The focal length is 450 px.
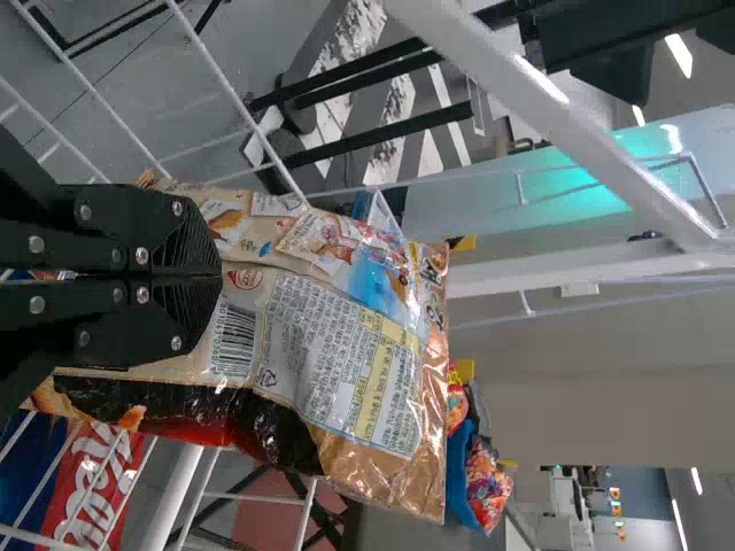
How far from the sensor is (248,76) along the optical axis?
202.9cm

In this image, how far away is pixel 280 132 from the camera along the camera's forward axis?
215.5cm

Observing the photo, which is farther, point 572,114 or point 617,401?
point 617,401

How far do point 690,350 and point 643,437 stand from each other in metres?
0.452

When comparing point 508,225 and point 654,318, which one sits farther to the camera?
point 508,225

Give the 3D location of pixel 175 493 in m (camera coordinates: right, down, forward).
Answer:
(-0.119, 0.133, 0.270)

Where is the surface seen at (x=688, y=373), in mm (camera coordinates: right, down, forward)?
(880, 282, 1249)

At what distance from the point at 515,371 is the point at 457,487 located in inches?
17.22

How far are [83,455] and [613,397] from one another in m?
1.508

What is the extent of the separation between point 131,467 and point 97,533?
0.115 feet

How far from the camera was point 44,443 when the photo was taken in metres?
0.234

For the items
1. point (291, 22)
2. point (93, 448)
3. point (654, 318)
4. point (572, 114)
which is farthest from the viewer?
point (291, 22)

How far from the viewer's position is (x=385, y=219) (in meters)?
1.880

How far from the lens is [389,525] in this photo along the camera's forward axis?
0.918m

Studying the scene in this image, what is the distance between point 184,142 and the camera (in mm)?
1623

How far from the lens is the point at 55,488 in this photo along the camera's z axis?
0.760 feet

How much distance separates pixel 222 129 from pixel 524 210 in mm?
1292

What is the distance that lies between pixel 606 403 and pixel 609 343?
0.224 metres

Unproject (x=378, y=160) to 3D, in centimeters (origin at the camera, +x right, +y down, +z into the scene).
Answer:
(4.1, -80.4, 322.5)

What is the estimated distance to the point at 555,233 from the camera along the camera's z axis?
5.885 ft

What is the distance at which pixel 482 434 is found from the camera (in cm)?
136.0

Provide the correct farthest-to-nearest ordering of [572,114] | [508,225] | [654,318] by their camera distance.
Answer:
[508,225], [654,318], [572,114]

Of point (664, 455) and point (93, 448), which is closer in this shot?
point (93, 448)
